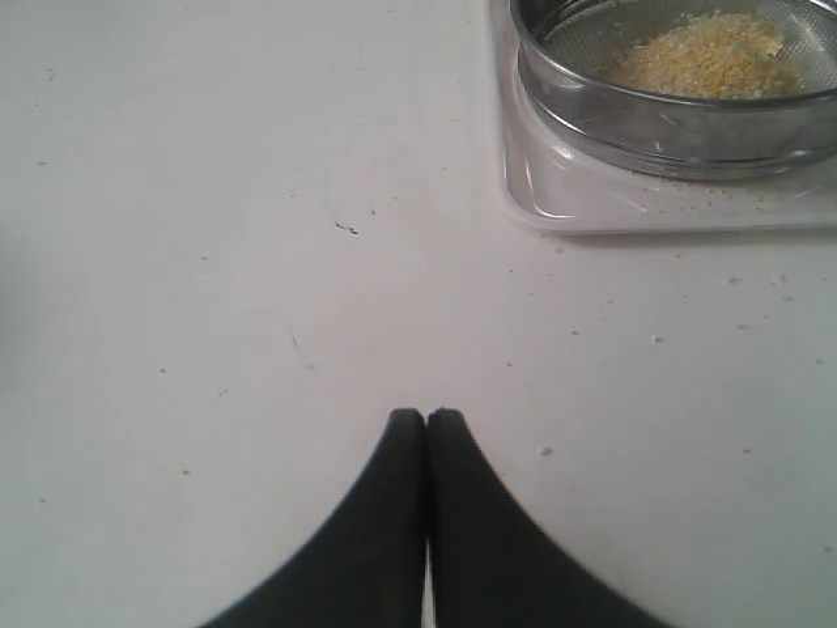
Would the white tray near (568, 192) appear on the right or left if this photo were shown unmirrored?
right
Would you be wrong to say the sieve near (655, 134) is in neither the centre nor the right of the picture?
yes
